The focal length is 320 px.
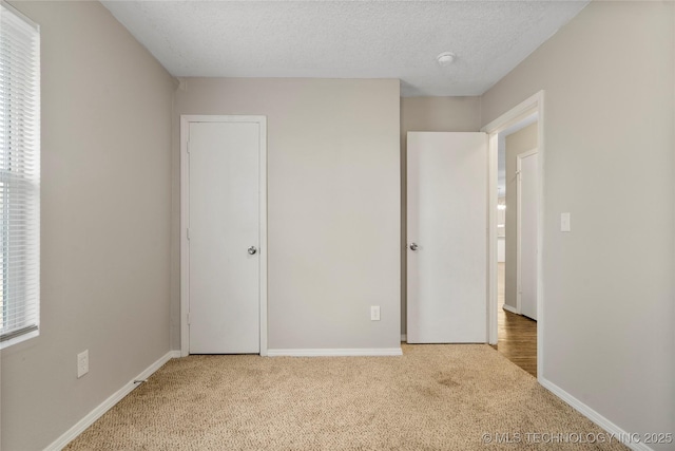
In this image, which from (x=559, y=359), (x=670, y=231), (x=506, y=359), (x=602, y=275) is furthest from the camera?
(x=506, y=359)

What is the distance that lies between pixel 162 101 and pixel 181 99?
0.66ft

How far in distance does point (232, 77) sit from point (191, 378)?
7.94 ft

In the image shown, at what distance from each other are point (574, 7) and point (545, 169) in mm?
936

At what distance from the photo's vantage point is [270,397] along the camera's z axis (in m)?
2.06

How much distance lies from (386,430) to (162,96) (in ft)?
9.33

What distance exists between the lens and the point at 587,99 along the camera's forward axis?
6.08ft

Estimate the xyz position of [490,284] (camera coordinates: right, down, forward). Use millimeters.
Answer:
(1462, 563, 3066)

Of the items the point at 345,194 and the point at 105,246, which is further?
the point at 345,194

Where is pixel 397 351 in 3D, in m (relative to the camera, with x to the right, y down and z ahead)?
(0.51, 1.08, 2.77)

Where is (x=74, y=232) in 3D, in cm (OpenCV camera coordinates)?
(-137, 4, 168)

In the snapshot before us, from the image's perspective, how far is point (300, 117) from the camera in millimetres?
2773

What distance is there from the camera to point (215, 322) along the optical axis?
2760 mm

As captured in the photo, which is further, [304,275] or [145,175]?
[304,275]

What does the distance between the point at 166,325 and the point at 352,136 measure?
7.31 ft

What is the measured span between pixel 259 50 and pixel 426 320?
2660 millimetres

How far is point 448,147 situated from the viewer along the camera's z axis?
3033mm

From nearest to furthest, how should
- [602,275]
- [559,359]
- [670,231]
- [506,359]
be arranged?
[670,231] → [602,275] → [559,359] → [506,359]

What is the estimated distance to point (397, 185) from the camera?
9.14 feet

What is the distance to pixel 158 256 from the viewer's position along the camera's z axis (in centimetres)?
253

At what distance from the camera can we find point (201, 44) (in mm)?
2264

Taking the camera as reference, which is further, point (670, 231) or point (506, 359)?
point (506, 359)

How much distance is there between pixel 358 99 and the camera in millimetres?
2785
